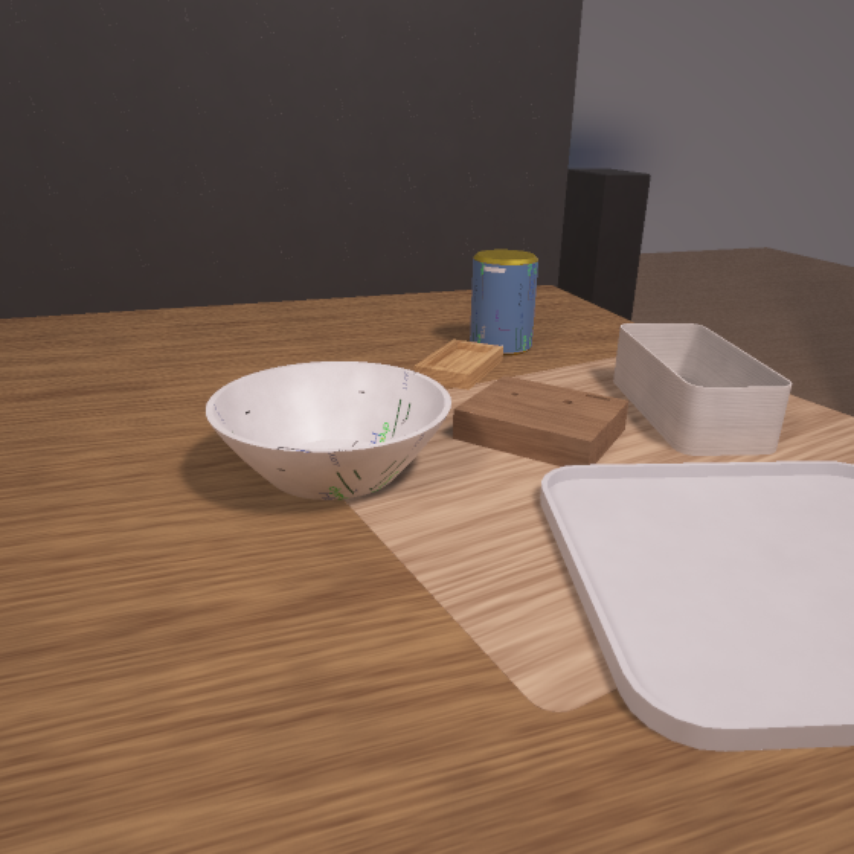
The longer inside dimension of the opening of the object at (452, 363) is 8.8 cm.
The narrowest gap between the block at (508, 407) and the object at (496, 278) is 14.3 cm.
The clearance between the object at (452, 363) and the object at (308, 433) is 12.3 cm.
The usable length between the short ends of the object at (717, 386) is 18.6 cm.
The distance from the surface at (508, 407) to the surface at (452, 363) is 17.8 cm.
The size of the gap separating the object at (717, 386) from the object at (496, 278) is 11.8 cm.
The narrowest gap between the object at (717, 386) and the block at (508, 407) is 2.8 cm.
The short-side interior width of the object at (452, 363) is 4.4 cm.
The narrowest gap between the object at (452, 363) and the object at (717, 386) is 12.7 cm.
